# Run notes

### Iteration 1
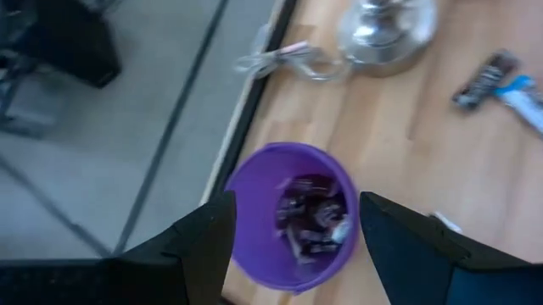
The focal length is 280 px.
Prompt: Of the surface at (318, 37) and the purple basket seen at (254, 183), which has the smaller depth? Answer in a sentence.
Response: The purple basket seen at (254, 183) is in front.

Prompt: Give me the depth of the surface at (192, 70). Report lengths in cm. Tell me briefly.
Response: Approximately 177.3 cm.

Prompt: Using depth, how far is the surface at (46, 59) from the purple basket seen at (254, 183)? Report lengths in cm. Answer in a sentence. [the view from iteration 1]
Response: The distance is about 215.9 cm.

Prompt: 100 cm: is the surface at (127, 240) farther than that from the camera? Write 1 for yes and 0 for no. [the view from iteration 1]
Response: 1


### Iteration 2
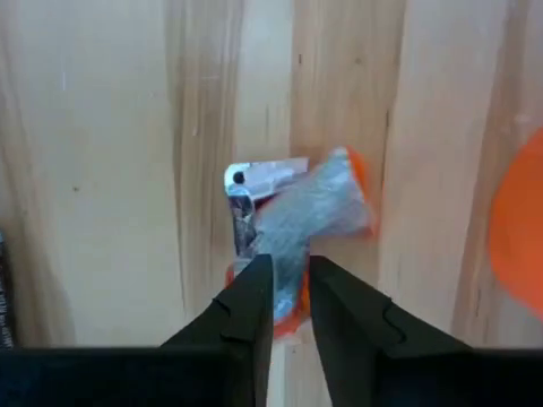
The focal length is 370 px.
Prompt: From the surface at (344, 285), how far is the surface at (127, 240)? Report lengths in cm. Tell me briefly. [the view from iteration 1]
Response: approx 168.8 cm

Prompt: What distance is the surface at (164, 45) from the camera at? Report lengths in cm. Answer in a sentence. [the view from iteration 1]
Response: It's roughly 195.3 cm from the lens.

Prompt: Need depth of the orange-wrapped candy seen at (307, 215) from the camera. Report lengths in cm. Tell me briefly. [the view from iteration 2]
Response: 12.0 cm.

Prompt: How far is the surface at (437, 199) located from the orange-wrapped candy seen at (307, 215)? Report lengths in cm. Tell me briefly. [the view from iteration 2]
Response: Roughly 7.5 cm.

